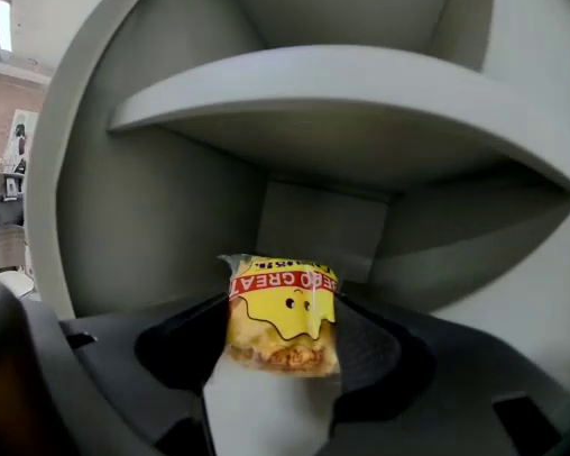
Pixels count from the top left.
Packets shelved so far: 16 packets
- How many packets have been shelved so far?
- 16 packets
- In this photo, does the point at (196, 260) lie less than 56 centimeters from the point the shot was taken from? Format: JSON
- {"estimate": true}
- For this photo, is the crinkly yellow snack packet at pixel (282, 311) or the point at (171, 185) closer to the camera? Format: JSON
- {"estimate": "crinkly yellow snack packet at pixel (282, 311)"}
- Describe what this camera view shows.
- A yellow snack packet with a red band and a cartoon face is held between the dark jaws of a gripper. Behind it is a pale grey shelving unit with curved edges. A bit of a bright, cluttered room shows at the left edge.
- Tell me the distance from the viewpoint to the point at (224, 228). I need it in cm. Format: JSON
- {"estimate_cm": 28.7}
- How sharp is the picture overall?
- Rather soft and slightly blurry.
- I want to know how far the point at (345, 316) is from the camera. I need it in cm. Format: JSON
- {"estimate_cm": 8.5}
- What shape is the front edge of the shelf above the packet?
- It looks curved, bowing upward like an arch in this view.
